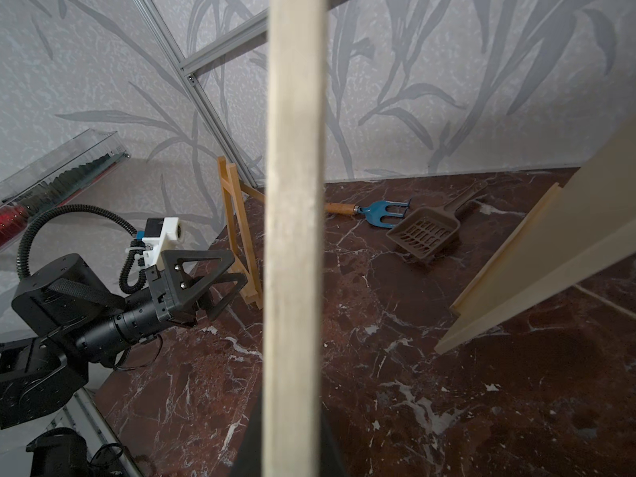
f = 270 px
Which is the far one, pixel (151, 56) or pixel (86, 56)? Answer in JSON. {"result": "pixel (151, 56)"}
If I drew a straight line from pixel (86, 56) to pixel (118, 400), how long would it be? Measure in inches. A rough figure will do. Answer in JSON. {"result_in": 28}
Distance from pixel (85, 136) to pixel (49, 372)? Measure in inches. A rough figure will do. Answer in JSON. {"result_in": 20}
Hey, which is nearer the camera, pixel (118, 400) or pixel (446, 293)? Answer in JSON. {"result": "pixel (446, 293)"}
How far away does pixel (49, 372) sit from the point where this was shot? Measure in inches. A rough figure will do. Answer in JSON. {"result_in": 10}
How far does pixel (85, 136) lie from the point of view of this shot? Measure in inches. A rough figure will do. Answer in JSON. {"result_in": 22}
